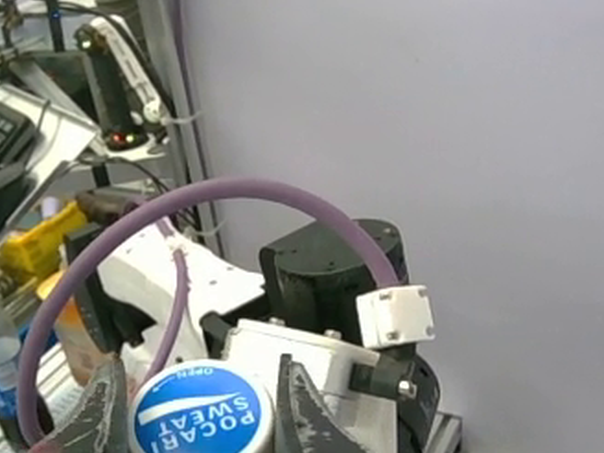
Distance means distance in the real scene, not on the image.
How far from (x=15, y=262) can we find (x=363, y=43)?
7.365 feet

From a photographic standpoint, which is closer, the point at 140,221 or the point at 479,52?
the point at 140,221

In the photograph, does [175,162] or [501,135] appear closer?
[501,135]

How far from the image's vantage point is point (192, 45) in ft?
2.484

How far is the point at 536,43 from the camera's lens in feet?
1.962

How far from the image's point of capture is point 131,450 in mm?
92

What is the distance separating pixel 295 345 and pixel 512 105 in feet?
1.517

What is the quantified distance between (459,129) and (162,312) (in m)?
0.326

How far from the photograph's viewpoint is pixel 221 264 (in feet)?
1.534

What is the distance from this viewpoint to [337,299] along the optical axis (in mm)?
301

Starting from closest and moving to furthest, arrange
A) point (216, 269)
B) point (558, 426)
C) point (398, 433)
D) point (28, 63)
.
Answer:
point (398, 433)
point (216, 269)
point (558, 426)
point (28, 63)

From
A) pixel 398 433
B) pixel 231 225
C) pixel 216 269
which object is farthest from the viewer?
pixel 231 225

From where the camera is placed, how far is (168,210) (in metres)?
0.251

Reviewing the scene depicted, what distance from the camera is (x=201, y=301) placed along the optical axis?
443 millimetres

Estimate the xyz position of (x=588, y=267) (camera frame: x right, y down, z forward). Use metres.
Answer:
(0.254, 0.038, 0.670)

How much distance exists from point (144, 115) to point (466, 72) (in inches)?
36.80

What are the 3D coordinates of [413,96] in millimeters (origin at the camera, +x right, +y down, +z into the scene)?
(98, -115, 669)

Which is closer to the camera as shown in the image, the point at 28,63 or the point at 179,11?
the point at 179,11

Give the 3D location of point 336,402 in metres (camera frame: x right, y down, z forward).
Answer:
(0.010, 0.054, 0.222)

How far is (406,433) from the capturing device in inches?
12.41

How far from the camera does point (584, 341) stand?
0.708 m

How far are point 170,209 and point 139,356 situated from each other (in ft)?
1.133

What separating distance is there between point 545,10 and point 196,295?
35.4 cm
